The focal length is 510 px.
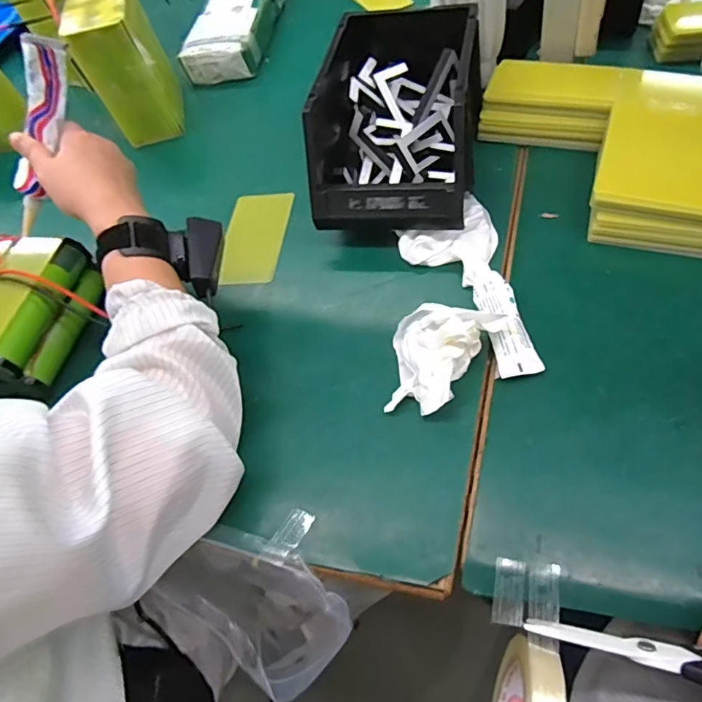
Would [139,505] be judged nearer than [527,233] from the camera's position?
Yes

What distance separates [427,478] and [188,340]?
0.687ft

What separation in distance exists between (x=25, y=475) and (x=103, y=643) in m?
0.246

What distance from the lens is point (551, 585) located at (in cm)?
32.6

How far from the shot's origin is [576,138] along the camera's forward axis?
537 millimetres

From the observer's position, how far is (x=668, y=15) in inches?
24.08

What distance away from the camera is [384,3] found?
837mm

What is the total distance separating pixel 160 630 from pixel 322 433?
263 mm

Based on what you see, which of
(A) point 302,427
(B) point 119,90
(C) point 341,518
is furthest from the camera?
(B) point 119,90

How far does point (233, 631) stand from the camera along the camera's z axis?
0.421 m

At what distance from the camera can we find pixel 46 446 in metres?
0.305

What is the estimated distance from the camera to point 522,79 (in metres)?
0.560

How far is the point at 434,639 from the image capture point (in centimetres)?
95.3

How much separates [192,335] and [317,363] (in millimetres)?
116

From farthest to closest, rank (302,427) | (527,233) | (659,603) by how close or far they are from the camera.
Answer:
(527,233) > (302,427) > (659,603)

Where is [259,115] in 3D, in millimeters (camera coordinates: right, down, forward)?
(-119, -328, 742)

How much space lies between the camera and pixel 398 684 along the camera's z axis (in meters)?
0.940

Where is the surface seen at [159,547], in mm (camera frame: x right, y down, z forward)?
(-125, 134, 367)

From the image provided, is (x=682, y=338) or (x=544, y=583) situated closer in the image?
(x=544, y=583)

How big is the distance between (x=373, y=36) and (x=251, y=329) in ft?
1.237

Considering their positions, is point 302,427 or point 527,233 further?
point 527,233

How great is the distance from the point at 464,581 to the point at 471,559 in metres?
0.016

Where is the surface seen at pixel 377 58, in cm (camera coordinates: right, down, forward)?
(3.7, -34.8, 60.9)
